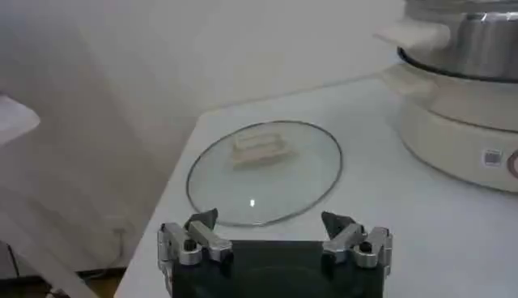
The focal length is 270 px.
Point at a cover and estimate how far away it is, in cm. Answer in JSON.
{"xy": [265, 172], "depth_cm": 46.9}
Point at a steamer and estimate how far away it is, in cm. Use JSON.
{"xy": [465, 56], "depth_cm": 26.8}
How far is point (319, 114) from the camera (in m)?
0.587
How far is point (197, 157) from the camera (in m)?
0.568
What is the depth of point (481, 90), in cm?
27.3
